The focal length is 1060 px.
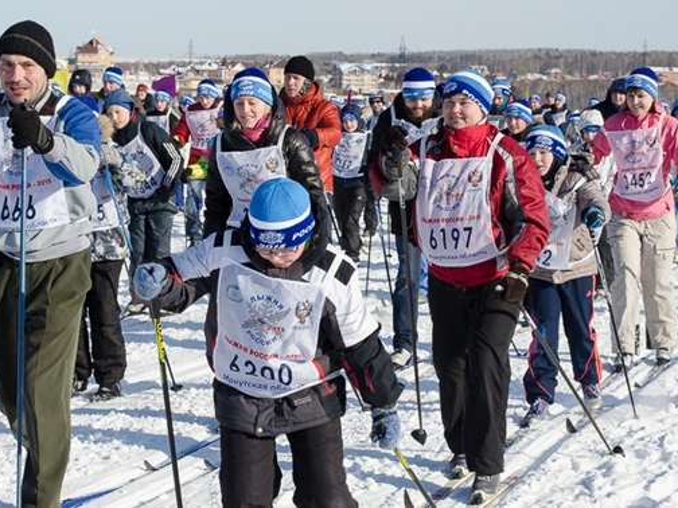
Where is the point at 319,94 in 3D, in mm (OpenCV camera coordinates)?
(-141, -1152, 7659)

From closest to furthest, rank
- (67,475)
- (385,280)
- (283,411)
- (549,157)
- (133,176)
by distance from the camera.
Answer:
1. (283,411)
2. (67,475)
3. (549,157)
4. (133,176)
5. (385,280)

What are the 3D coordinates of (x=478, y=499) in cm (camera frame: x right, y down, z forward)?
(65, 116, 500)

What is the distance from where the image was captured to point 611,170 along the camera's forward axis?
7847 mm

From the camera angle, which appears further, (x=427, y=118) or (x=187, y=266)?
(x=427, y=118)

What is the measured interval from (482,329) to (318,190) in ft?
4.79

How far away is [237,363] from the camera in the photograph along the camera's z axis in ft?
13.1

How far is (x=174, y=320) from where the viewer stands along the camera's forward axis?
32.2 feet

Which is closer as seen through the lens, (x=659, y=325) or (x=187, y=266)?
(x=187, y=266)

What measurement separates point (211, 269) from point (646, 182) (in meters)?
5.07

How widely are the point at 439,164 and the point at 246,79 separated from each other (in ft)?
4.23

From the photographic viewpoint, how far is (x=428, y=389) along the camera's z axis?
289 inches

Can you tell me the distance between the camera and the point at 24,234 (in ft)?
14.5

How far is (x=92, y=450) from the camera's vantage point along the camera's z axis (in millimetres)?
5796

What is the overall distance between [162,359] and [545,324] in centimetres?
330

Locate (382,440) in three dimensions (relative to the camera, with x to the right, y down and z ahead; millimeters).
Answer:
(164, 699, 3981)

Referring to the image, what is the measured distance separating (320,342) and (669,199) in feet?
16.6

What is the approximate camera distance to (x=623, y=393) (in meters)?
7.35

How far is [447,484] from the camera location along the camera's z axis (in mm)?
5304

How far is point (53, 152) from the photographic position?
13.7 ft

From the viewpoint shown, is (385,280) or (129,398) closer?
(129,398)

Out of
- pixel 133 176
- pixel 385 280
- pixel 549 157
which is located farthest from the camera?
pixel 385 280

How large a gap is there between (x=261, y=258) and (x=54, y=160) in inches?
38.4
